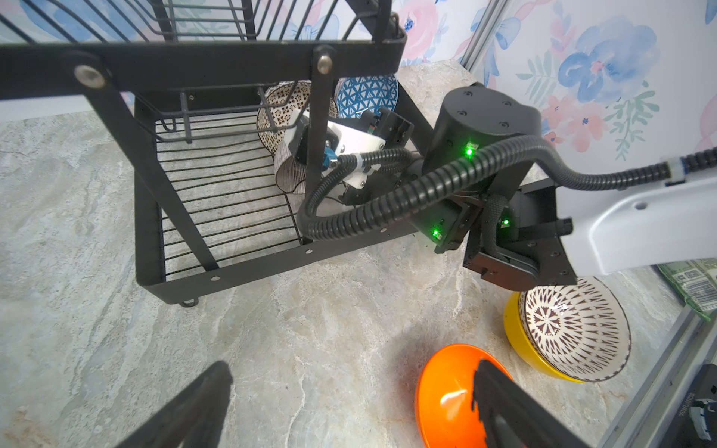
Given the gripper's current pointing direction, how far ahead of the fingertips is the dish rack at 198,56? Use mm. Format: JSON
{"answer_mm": 65}
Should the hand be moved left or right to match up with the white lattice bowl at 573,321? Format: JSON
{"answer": "right"}
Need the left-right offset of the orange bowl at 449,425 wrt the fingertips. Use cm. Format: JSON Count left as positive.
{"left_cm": -10.4}
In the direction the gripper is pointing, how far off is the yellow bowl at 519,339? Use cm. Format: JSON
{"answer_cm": 14.3}
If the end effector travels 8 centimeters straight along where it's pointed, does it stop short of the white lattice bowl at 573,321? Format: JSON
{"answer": true}
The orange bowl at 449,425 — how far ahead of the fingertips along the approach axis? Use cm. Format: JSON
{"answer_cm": 8.8}
